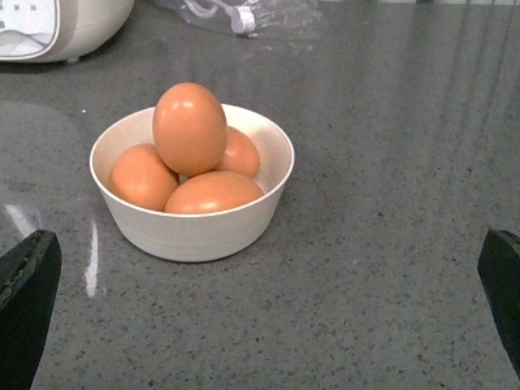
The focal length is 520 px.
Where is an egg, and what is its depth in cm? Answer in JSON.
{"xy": [189, 116], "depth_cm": 27.8}
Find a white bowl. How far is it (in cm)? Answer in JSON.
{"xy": [209, 235], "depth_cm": 26.7}
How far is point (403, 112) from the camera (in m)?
0.438
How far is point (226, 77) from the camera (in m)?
0.502
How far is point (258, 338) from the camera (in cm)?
24.5
